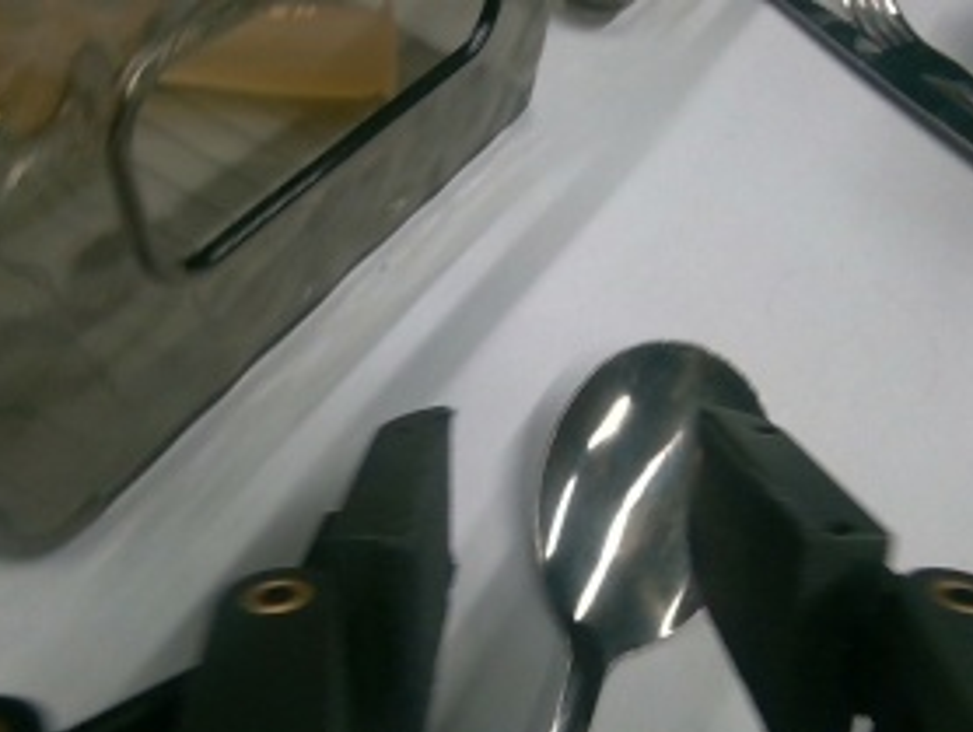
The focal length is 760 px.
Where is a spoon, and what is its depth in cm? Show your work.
Pixel: (624, 450)
Edge pixels: (542, 572), (689, 619)
Span in the image = √((689 - 542)² + (619 - 572)²) = 154 px
Actual span ≈ 2.3 cm
Depth = focal length · actual span / span in the image = 760 · 2.3 / 154 = 11.4 cm
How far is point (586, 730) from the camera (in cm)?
11.2
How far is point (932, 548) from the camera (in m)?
0.139
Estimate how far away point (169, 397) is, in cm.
11.5
